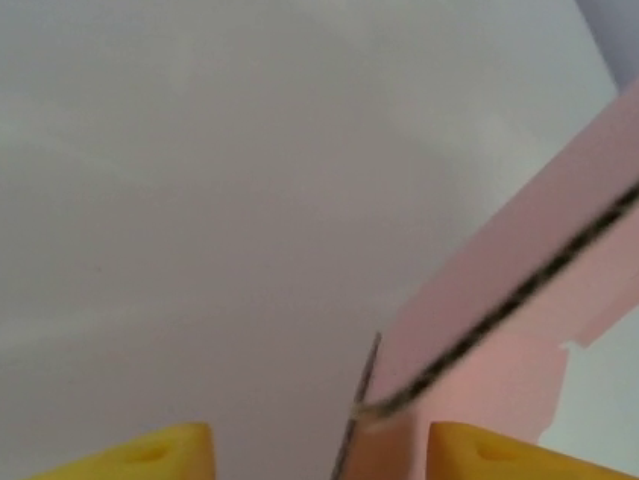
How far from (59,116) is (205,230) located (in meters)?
0.065

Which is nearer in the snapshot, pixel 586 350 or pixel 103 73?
pixel 103 73

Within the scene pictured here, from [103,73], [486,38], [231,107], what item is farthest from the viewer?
[486,38]

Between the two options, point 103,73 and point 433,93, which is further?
point 433,93

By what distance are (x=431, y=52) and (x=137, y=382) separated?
30.8 cm

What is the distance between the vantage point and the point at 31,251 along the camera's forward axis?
0.602 feet

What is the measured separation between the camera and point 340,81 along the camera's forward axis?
322 mm

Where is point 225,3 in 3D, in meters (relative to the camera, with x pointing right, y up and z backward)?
(-0.045, 0.113, -0.283)

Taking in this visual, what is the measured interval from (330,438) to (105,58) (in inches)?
6.71

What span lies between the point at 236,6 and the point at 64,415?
0.203 meters

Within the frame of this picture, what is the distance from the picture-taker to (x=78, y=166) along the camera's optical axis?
204mm

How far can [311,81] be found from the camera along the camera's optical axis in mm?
306

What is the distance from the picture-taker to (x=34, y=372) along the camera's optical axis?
172 mm

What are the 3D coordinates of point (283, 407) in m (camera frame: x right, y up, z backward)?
(-0.014, -0.063, -0.224)

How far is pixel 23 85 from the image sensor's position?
20.1 cm

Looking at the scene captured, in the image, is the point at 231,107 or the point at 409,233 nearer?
the point at 231,107

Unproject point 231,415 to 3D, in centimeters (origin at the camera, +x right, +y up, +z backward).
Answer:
(-3.1, -6.1, -20.9)

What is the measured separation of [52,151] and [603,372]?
0.368 metres

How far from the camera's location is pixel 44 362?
6.88 inches

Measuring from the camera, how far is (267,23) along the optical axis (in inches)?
11.78

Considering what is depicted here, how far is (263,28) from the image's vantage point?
296 millimetres

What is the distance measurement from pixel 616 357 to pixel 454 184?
186 mm

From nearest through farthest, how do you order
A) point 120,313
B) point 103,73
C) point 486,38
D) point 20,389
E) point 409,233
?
point 20,389, point 120,313, point 103,73, point 409,233, point 486,38
